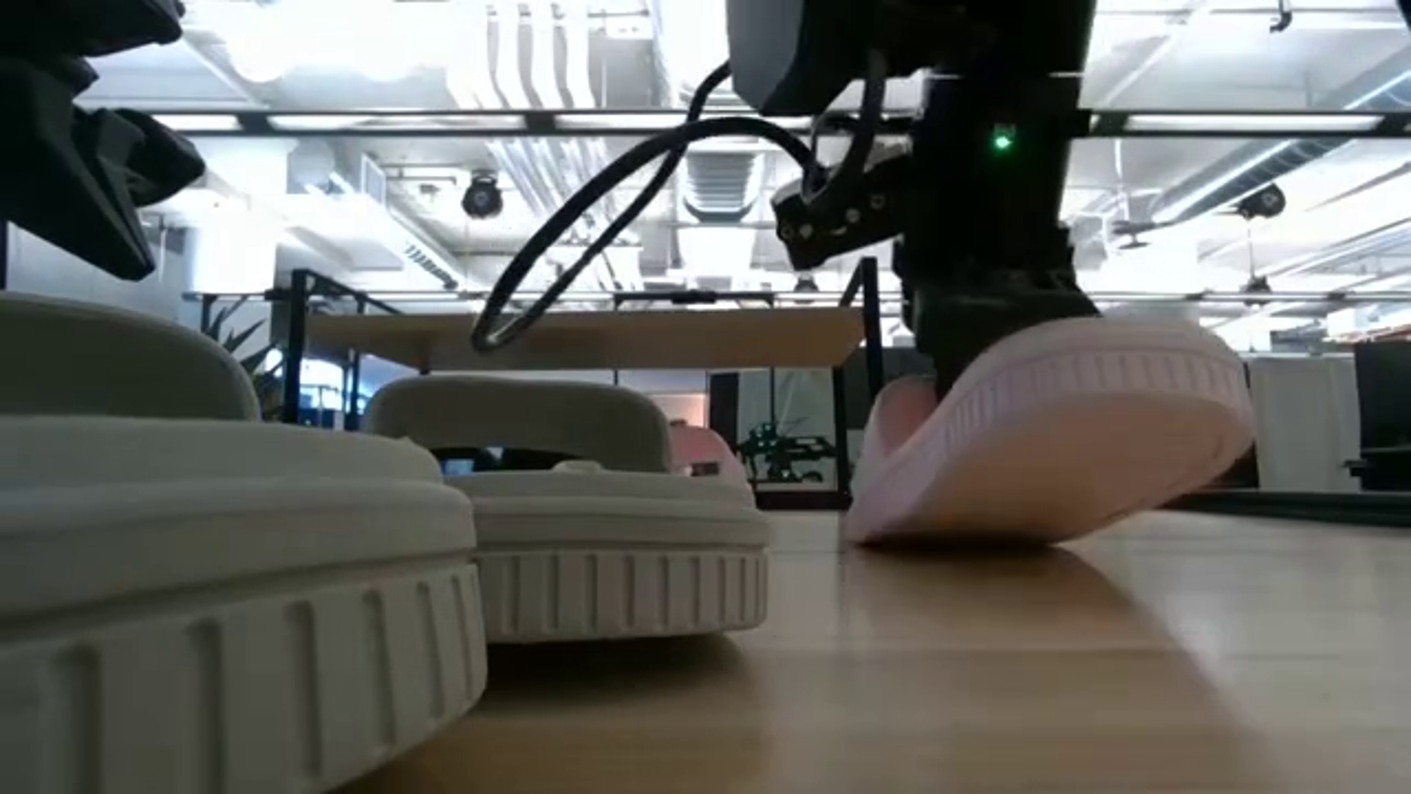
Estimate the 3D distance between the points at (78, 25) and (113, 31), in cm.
1.2
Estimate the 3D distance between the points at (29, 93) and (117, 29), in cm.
6.0
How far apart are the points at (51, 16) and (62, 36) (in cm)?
1.3
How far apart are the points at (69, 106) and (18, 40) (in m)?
0.033
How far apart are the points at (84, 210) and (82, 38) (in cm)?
8.6
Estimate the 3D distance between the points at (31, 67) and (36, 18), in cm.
4.1
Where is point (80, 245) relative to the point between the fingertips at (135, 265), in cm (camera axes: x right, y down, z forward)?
-1.4, -0.6, -1.0
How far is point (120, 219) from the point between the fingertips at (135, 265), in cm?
1.9
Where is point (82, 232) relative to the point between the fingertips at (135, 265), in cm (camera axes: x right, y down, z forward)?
-1.3, -1.1, -1.0
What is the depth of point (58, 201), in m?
0.282
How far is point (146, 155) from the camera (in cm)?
37.7
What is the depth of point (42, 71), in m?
0.274
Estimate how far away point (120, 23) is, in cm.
30.8
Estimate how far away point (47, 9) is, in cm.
28.8
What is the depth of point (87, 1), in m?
0.291
